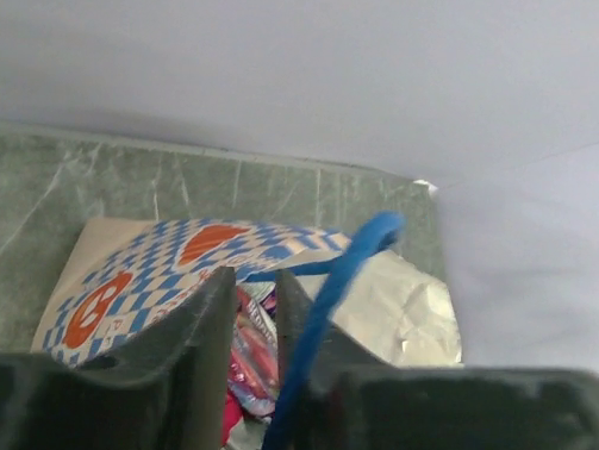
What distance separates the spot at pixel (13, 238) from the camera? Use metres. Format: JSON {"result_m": 0.367}
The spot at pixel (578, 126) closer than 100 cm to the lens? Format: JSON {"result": true}
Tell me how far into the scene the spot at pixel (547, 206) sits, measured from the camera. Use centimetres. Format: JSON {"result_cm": 82.3}
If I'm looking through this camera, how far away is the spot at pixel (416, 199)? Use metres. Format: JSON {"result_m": 0.877}
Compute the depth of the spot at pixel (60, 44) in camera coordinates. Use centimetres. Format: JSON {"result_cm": 30.3}
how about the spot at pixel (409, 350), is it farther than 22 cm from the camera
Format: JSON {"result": true}
